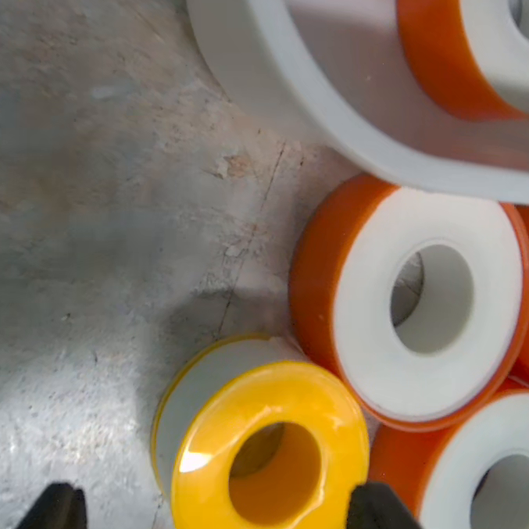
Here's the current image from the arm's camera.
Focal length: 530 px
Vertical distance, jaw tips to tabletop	6cm
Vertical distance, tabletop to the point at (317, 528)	3cm
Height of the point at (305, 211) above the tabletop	0cm
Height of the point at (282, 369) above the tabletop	3cm
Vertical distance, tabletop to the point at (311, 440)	3cm
